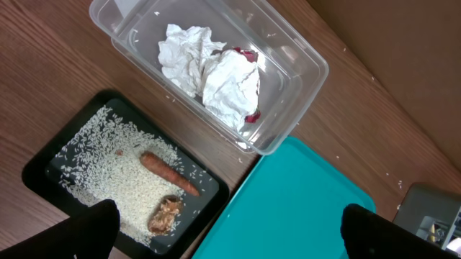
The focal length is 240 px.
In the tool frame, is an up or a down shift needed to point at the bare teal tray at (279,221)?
Down.
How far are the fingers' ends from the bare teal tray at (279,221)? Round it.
Roughly 41 centimeters.
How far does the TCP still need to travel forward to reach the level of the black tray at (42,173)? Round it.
Roughly 23 centimeters.
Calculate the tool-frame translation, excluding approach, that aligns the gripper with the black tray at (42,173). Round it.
Left 30 centimeters; down 15 centimeters.
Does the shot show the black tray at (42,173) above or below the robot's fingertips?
Above.
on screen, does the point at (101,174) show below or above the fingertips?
Above.
